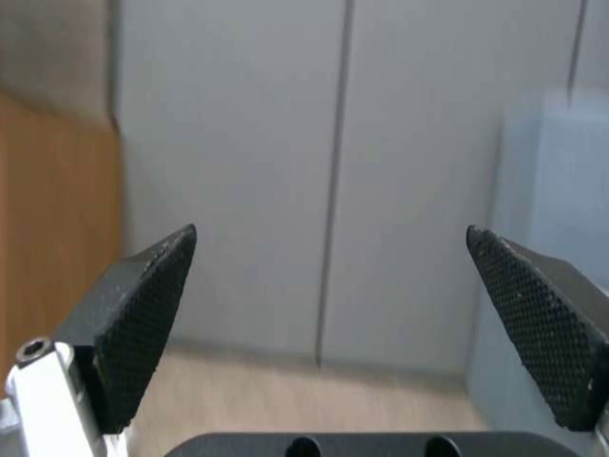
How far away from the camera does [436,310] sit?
763 mm

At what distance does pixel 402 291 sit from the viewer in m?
0.764

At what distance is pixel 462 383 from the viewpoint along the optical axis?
2.541 feet

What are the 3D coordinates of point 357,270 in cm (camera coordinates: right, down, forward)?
(13.2, 7.6, 76.8)

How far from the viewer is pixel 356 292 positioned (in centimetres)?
77.6

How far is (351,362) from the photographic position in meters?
0.795

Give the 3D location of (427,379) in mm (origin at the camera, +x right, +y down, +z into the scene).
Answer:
(317, 289, 785)

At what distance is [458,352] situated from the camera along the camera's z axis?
2.520 feet

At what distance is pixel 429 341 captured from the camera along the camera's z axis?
77.3 centimetres

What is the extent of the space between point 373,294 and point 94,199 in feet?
2.096

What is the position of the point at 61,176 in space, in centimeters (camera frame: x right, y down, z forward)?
(-42.0, -7.0, 53.0)

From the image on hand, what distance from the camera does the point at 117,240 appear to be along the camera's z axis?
0.700 meters

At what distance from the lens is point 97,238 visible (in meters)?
0.633

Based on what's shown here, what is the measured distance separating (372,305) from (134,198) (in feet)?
2.023

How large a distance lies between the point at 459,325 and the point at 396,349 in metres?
0.162
